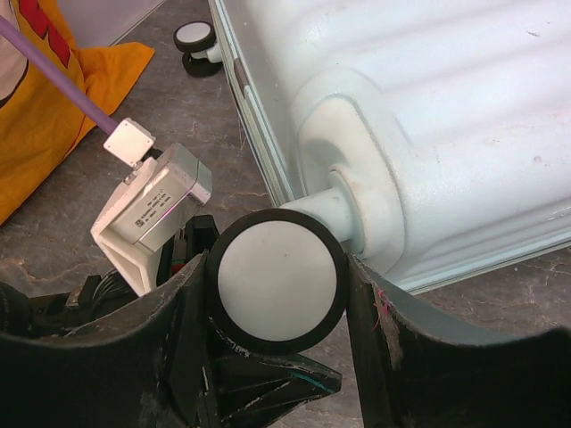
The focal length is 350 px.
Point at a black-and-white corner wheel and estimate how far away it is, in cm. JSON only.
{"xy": [277, 290], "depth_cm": 12.8}
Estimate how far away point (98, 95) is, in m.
0.467
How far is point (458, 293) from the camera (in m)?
0.354
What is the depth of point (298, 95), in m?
0.170
